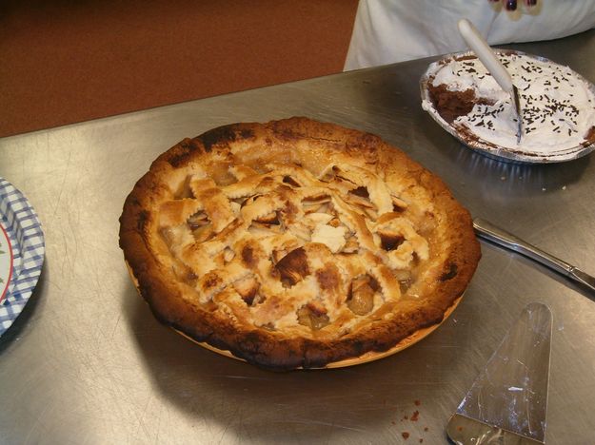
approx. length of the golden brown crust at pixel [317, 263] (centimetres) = 25.8
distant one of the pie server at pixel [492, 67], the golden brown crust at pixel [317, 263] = pie server
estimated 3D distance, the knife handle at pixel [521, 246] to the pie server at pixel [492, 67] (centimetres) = 15.8
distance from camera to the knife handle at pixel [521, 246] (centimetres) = 76.6
